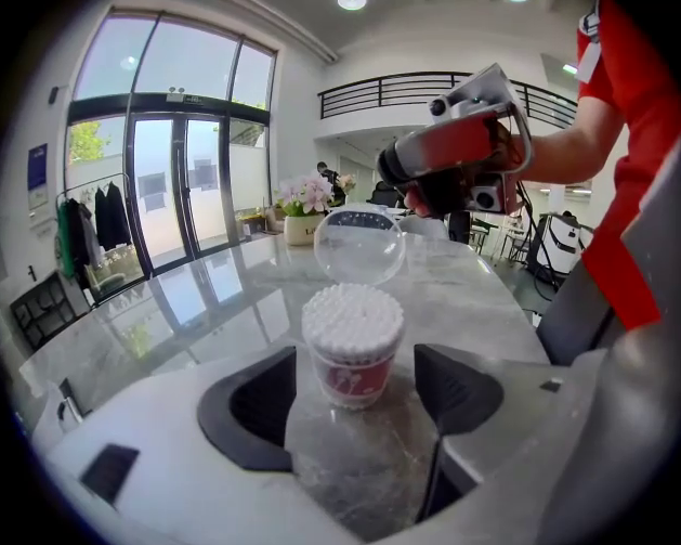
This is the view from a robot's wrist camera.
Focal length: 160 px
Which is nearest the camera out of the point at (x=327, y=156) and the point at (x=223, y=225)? the point at (x=223, y=225)
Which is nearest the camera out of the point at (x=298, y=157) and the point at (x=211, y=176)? the point at (x=211, y=176)
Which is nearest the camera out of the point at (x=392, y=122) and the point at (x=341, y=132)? the point at (x=392, y=122)
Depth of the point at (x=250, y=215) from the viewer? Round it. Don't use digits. two hundred sixty-eight centimetres
